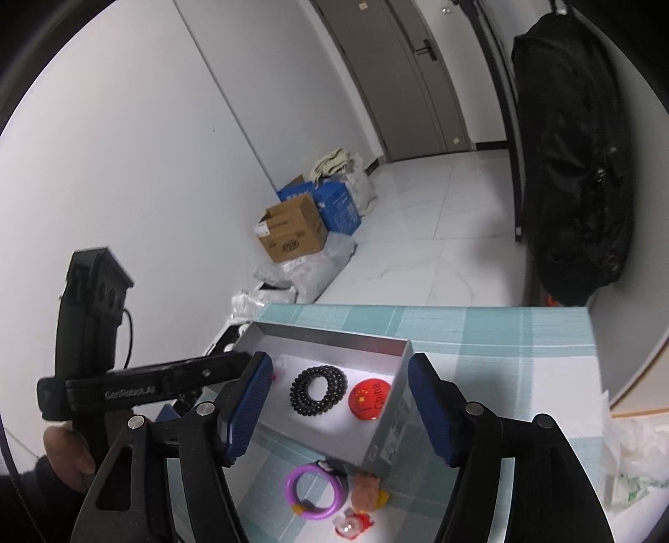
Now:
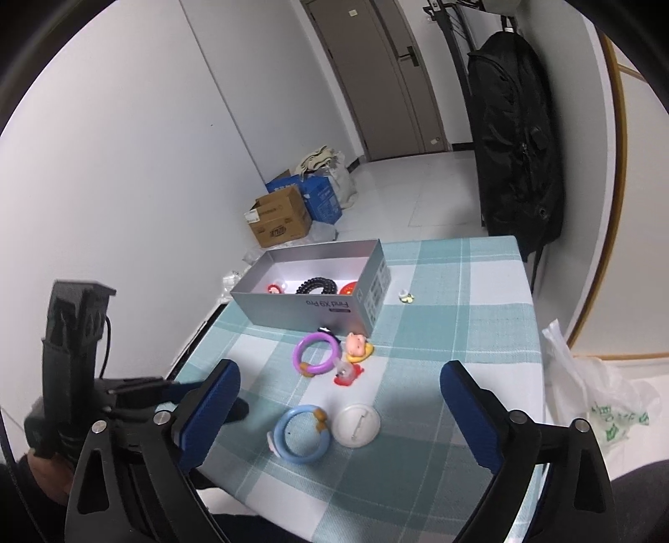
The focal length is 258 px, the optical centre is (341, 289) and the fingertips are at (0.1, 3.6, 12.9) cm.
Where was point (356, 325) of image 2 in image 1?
[367, 471]
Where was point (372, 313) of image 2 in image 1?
[391, 451]
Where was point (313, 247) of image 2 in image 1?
[317, 333]
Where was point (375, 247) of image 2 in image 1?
[403, 357]
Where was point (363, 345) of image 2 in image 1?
[376, 493]
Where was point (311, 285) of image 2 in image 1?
[313, 374]
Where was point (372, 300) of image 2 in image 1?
[393, 436]
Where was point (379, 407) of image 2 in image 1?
out of view
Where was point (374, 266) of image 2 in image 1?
[399, 394]
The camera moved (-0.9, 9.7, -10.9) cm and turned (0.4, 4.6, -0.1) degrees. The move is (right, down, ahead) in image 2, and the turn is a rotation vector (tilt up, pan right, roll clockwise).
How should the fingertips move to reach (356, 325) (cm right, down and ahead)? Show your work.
Same point in image 1: (367, 471)
Lens distortion: too large to triangulate
Depth: about 26.1 cm
Right of the camera = (x - centre x) * depth / focal length = (356 - 341) * 26.1 / 258 = 1.5 cm
Down from the camera = (y - centre y) * depth / focal length = (325 - 289) * 26.1 / 258 = 3.6 cm
Offset = (right, down, depth) - fingertips = (1.5, 3.6, 26.1) - (0.1, 3.6, 12.9) = (1.4, 0.0, 13.2) cm
Between the fingers? no
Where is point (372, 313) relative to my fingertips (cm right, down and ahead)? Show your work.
Same point in image 1: (391, 451)
Lens distortion: too large to triangulate
Depth: about 27.6 cm
Right of the camera = (x - centre x) * depth / focal length = (372 - 341) * 27.6 / 258 = 3.3 cm
Down from the camera = (y - centre y) * depth / focal length = (313 - 289) * 27.6 / 258 = 2.6 cm
Offset = (right, down, depth) - fingertips = (3.3, 2.6, 27.6) - (0.1, 3.6, 12.9) = (3.2, -1.0, 14.7) cm
Between the fingers? no
